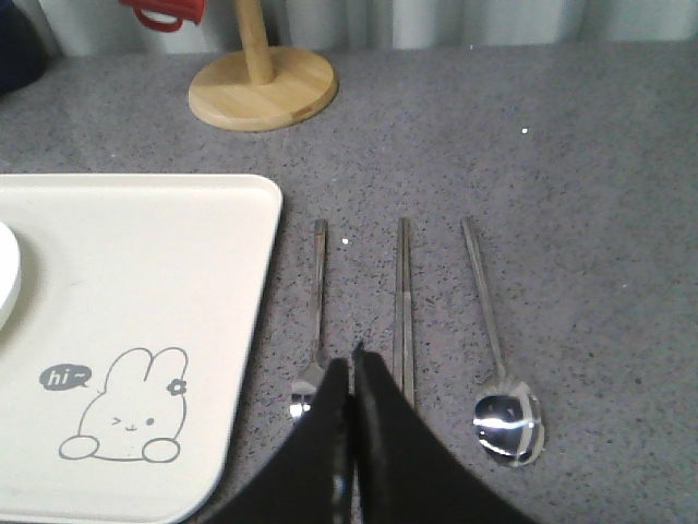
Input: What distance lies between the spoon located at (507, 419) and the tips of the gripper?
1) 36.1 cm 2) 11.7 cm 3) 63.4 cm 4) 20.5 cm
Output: 4
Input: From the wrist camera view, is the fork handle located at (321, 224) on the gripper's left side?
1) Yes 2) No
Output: 1
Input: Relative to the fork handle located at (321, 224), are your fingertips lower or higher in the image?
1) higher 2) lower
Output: 2
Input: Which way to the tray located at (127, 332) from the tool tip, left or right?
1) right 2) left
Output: 2
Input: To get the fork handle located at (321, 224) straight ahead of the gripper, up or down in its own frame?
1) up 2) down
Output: 2
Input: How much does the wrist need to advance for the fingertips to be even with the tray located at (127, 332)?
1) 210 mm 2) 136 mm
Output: 1
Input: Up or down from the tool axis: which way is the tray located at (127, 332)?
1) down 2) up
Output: 1
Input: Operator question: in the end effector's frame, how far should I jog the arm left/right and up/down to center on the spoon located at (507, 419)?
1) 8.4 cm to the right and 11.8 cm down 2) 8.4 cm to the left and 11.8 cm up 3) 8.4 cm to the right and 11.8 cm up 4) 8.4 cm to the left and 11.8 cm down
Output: 1
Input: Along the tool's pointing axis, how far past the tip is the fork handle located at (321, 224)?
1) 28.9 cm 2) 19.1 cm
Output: 1
